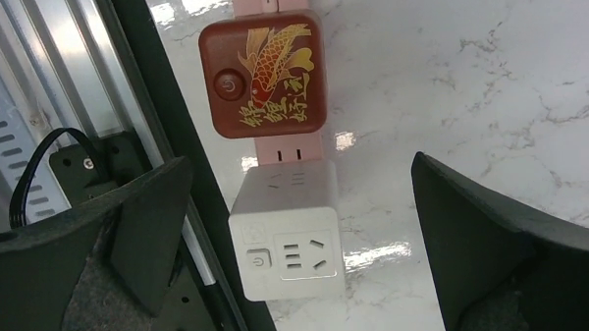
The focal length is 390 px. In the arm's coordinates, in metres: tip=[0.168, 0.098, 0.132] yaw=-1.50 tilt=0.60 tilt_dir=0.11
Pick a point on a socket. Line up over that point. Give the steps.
Socket: at (284, 215)
Going straight down, the gripper lands at: (302, 136)
Error right in the picture ~ -0.010 m
Error up in the picture ~ -0.044 m
Picture right, in the arm's axes = (cos(yaw), sin(yaw)) = (cos(-1.50), sin(-1.50)) = (0.071, -0.997)
Picture up, in the arm's axes = (-sin(yaw), cos(yaw)) = (0.997, 0.071)
Move = error right * picture right + error up * picture up = -0.010 * (0.071, -0.997) + (-0.044) * (0.997, 0.071) = (-0.045, 0.007) m
Target = tip + move = (0.168, 0.098) + (-0.045, 0.007) = (0.123, 0.105) m
Length of the move = sqrt((-0.045)**2 + 0.007**2) = 0.046 m
Lined up before moving (within 0.02 m)? 0.046 >= 0.02, so no
